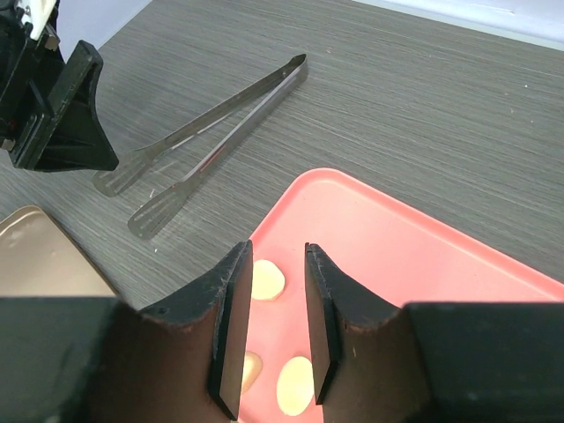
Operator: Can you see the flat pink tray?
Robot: yep
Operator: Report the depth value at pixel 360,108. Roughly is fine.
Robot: 38 centimetres
